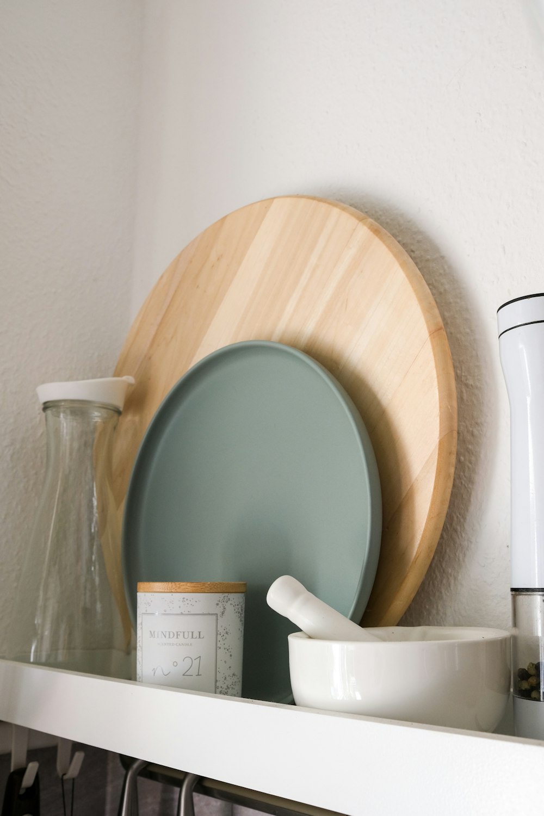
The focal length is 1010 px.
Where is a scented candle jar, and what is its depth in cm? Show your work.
Position in the image: (192, 635)
Endpoints: (158, 582), (233, 696)
Span in the image = √((233 − 158)² + (696 − 582)²) = 136 px
Actual span ≈ 9.7 cm
Depth = focal length × actual span ÷ span in the image = 1010 × 9.7 ÷ 136 = 72.0 cm
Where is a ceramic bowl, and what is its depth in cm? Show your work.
Position in the image: (407, 675)
Endpoints: (289, 670), (510, 678)
Span in the image = √((510 − 289)² + (678 − 670)²) = 221 px
Actual span ≈ 13.2 cm
Depth = focal length × actual span ÷ span in the image = 1010 × 13.2 ÷ 221 = 60.3 cm
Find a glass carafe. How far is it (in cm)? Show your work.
Position in the image: (76, 539)
Endpoints: (72, 669), (84, 380)
Span in the image = √((84 − 72)² + (669 − 380)²) = 289 px
Actual span ≈ 25.6 cm
Depth = focal length × actual span ÷ span in the image = 1010 × 25.6 ÷ 289 = 89.5 cm
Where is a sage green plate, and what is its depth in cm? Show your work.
Position in the image: (257, 493)
Endpoints: (242, 344), (276, 701)
Span in the image = √((276 − 242)² + (701 − 344)²) = 359 px
Actual span ≈ 29.3 cm
Depth = focal length × actual span ÷ span in the image = 1010 × 29.3 ÷ 359 = 82.4 cm
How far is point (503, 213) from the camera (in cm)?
75.5
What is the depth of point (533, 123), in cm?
74.4
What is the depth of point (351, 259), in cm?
80.9
